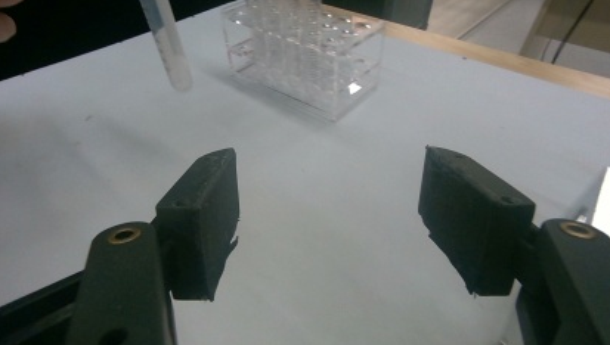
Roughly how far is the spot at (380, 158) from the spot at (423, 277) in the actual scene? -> Best guess: 112 mm.
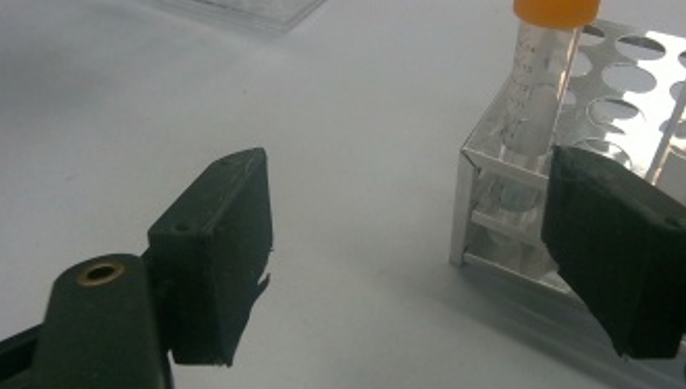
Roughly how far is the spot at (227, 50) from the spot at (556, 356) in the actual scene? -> Best guess: 288 mm.
